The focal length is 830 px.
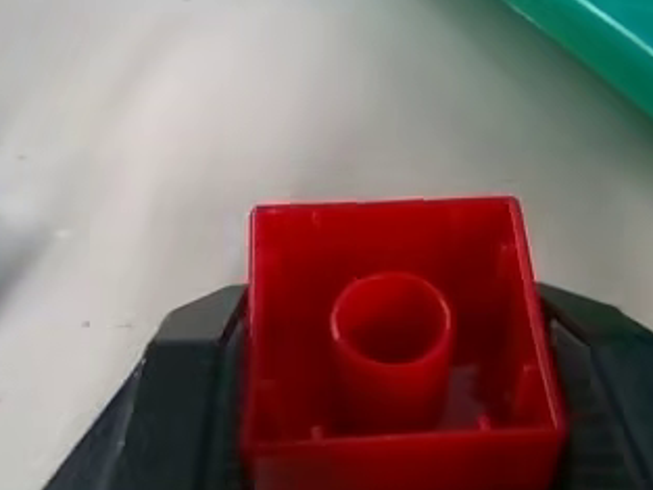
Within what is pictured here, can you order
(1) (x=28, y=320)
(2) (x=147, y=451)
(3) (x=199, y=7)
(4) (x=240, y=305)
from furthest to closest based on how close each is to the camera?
(3) (x=199, y=7) > (1) (x=28, y=320) > (4) (x=240, y=305) > (2) (x=147, y=451)

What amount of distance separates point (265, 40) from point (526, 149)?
59 millimetres

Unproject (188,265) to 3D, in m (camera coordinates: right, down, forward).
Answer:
(-0.021, 0.003, 0.127)

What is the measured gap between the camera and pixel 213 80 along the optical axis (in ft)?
0.514

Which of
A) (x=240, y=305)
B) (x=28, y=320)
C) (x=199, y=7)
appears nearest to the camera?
(x=240, y=305)

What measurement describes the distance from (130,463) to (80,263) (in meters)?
0.072

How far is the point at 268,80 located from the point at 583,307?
88 mm

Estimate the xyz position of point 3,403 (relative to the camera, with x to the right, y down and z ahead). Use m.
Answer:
(-0.045, 0.022, 0.115)

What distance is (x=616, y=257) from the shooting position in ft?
0.384

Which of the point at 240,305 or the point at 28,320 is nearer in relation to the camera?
the point at 240,305

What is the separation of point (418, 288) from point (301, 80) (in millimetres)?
79

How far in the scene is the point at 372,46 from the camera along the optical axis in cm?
15.9

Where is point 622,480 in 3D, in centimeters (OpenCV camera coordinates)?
(2.3, 1.8, 6.4)

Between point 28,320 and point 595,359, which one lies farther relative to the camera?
point 28,320

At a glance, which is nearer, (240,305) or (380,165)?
(240,305)

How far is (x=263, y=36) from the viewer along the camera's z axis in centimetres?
16.5

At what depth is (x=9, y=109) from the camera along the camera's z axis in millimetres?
158

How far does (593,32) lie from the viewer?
0.349ft

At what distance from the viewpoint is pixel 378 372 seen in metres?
0.079

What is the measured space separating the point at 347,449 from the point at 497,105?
86 millimetres

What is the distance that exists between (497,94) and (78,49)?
8.6 cm

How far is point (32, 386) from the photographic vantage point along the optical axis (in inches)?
4.60

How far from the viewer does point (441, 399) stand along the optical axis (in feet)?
0.285
